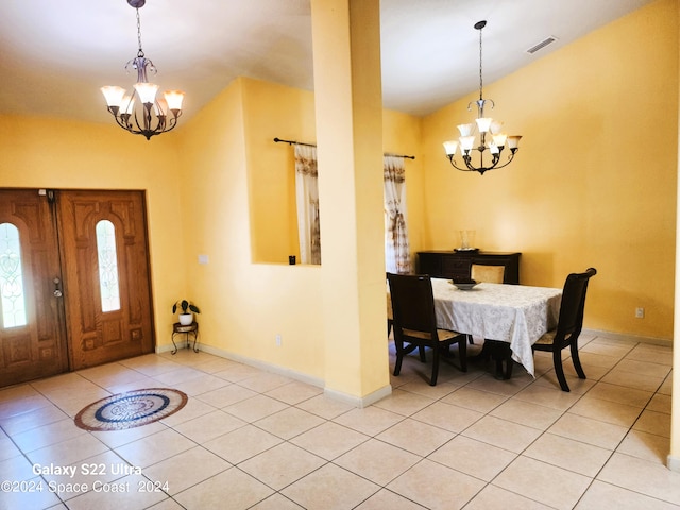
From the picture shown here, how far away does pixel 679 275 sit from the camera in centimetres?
230

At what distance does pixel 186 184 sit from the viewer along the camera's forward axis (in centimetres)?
528

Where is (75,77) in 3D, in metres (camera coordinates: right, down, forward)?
(-2.33, -1.57, 3.87)

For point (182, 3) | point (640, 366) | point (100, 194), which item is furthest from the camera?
point (100, 194)

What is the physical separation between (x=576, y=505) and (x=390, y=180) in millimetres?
4476

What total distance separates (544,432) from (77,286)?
15.1ft

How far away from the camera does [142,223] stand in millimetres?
5145

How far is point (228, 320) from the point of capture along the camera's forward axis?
16.0 ft

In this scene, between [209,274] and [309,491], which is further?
[209,274]

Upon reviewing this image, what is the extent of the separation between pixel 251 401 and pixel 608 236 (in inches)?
166

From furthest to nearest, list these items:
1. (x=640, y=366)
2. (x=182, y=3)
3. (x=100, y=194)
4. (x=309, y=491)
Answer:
(x=100, y=194), (x=640, y=366), (x=182, y=3), (x=309, y=491)

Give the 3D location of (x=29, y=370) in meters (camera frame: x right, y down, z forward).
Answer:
(-3.11, 1.15, 4.39)

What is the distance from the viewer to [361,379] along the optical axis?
3.37 meters

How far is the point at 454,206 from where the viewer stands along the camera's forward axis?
20.7 feet

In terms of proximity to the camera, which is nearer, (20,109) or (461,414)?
(461,414)

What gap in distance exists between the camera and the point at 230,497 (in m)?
2.33

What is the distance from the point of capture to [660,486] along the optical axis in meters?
2.27

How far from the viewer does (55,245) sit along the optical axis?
4.53m

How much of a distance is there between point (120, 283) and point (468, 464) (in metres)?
4.16

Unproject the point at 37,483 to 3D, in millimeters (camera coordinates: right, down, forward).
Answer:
(-1757, 1331, 2549)

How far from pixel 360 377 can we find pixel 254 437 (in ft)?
2.90

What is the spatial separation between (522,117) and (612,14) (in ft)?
4.40

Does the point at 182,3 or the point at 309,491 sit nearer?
the point at 309,491
